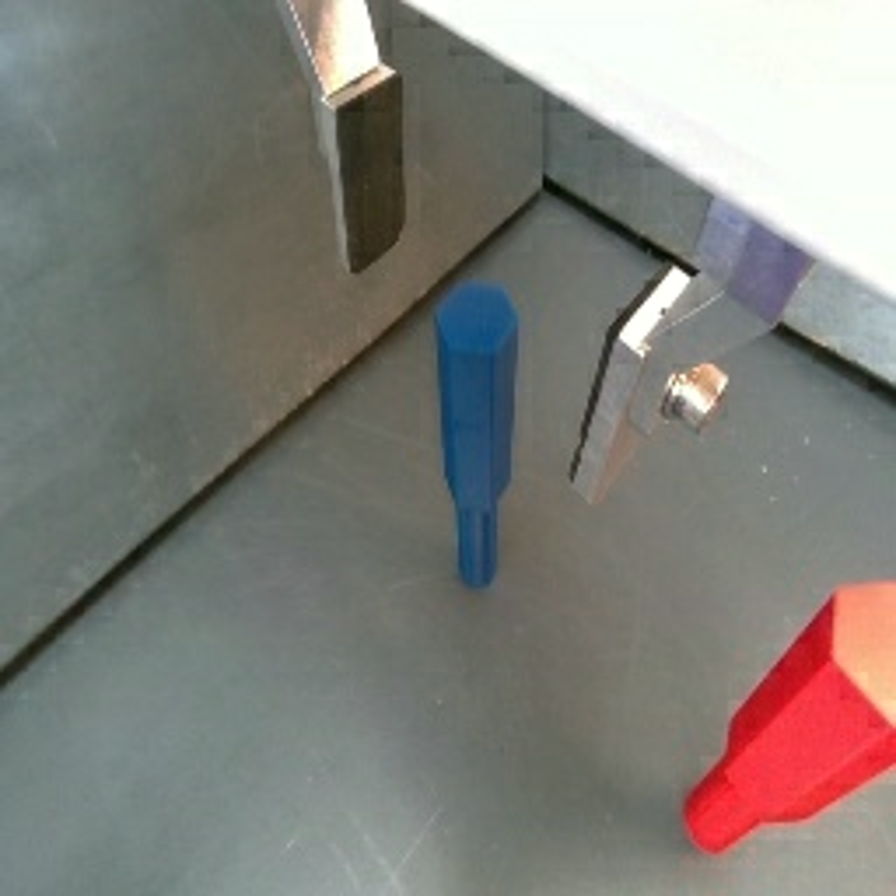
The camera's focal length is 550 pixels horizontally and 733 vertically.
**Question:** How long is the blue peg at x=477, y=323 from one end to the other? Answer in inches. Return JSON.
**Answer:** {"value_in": 3.8}

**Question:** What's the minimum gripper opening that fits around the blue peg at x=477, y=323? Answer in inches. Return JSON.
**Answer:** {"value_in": 0.8}

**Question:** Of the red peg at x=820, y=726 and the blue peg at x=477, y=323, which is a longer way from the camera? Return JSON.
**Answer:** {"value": "blue peg"}

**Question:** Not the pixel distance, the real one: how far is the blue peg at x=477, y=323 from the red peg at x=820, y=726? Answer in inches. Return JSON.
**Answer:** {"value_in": 3.9}

